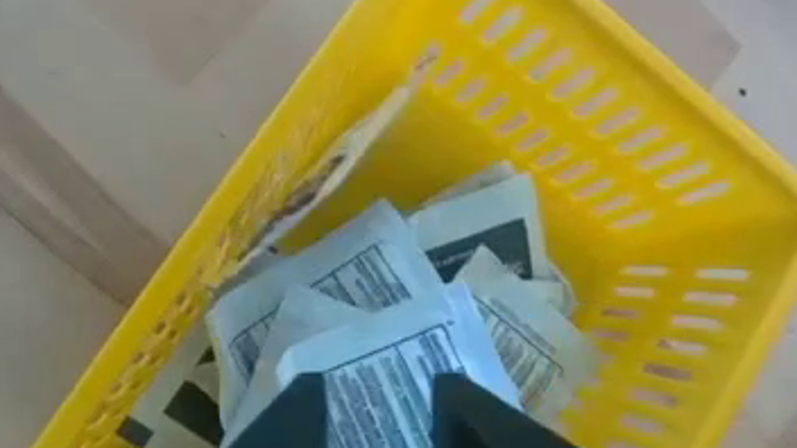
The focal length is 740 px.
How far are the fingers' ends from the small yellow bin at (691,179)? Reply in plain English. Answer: I estimate 108 mm.
